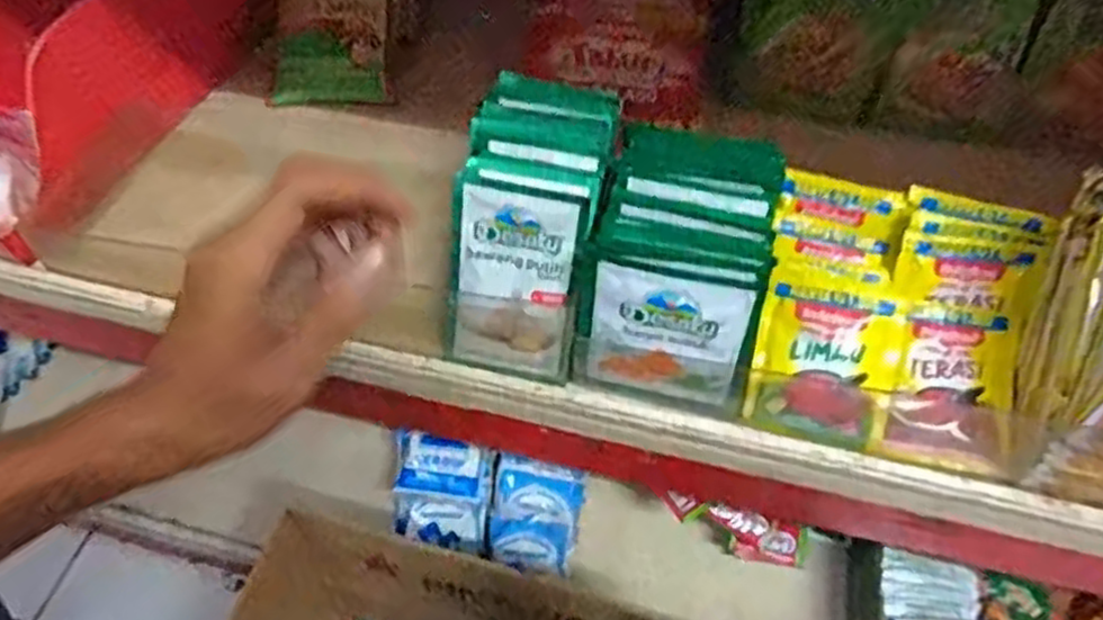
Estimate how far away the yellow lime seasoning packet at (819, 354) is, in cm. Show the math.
Edge pixels: (843, 290), (809, 440)
Real size ≈ 7.5 cm
Size in pixels = √((843 - 809)² + (440 - 290)²) = 154 px
Focal length ≈ 800 px
Depth = focal length · real size / size in pixels = 800 · 7.5 / 154 = 39.0 cm
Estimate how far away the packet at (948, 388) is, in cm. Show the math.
Edge pixels: (970, 310), (940, 466)
Real size ≈ 7.9 cm
Size in pixels = √((970 - 940)² + (466 - 310)²) = 159 px
Depth = focal length · real size / size in pixels = 800 · 7.9 / 159 = 39.7 cm
